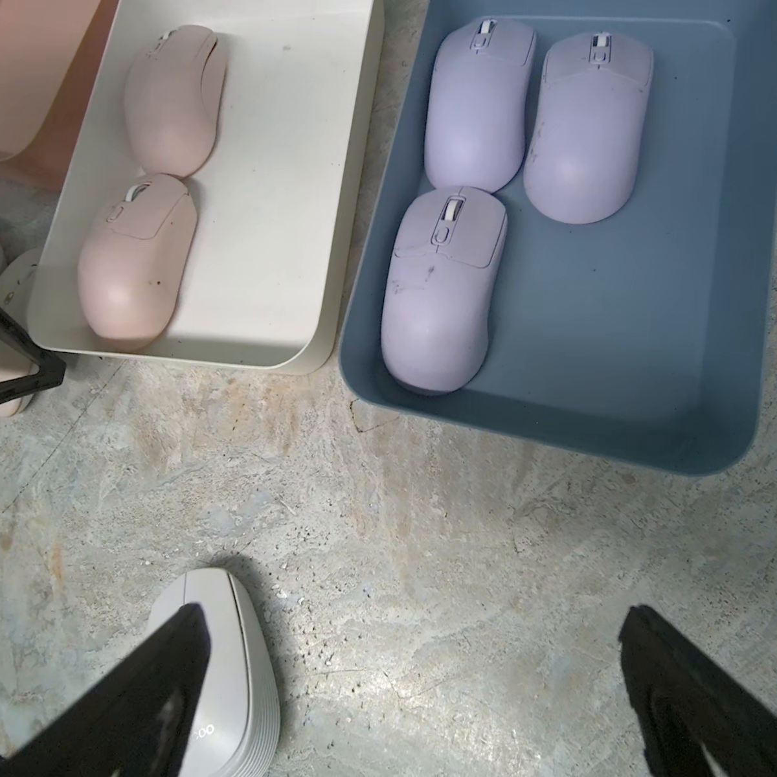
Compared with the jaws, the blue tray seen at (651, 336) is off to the right.
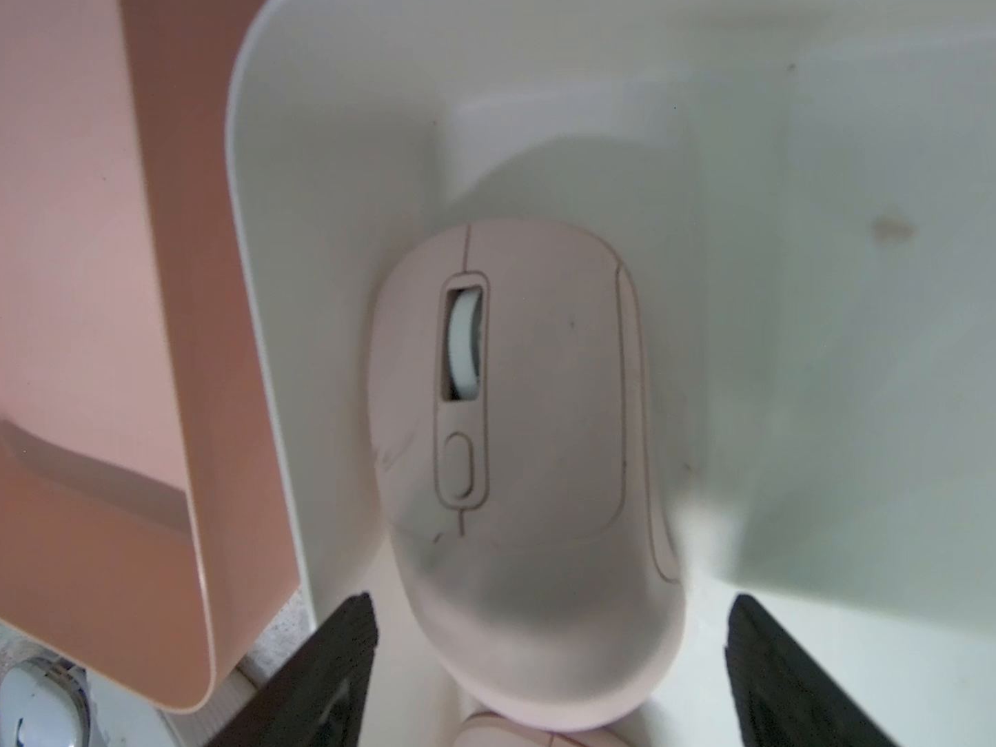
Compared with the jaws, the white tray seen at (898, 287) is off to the right.
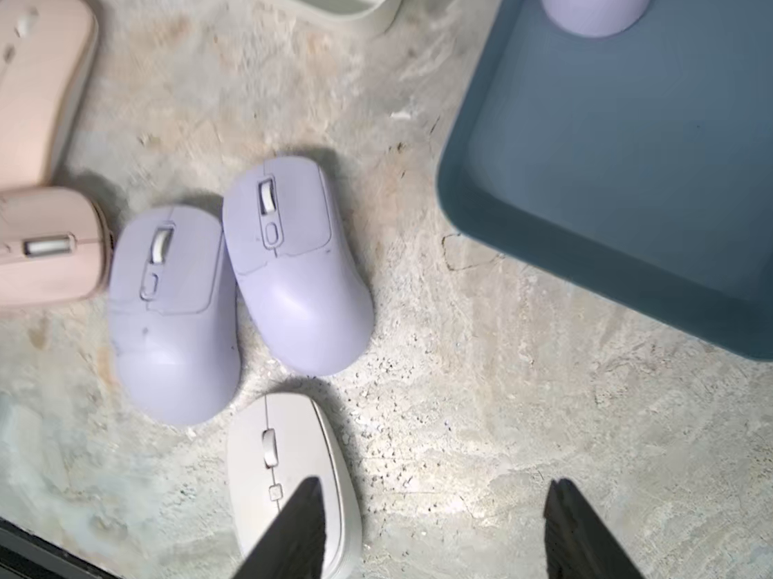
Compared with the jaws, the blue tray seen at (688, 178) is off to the right.
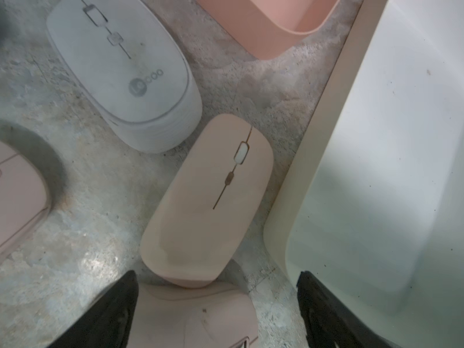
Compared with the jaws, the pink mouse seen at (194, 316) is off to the left.
